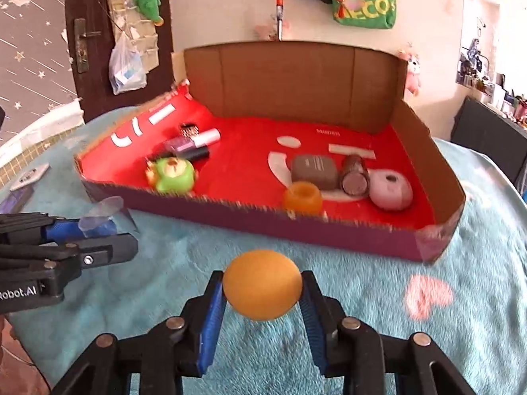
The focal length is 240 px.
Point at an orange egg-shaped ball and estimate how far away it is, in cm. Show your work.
Location: (261, 281)
Opposite edges: (232, 306), (292, 261)
Size in pixels = √((292 − 232)² + (306 − 261)²) = 75 px
Actual size ≈ 3.6 cm
Depth = focal length × actual size / size in pixels = 240 × 3.6 / 75 = 11.5 cm
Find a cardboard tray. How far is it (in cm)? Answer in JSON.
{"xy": [310, 82], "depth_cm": 32.9}
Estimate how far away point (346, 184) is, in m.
0.23
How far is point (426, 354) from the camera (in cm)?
5.6
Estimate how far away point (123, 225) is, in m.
0.14
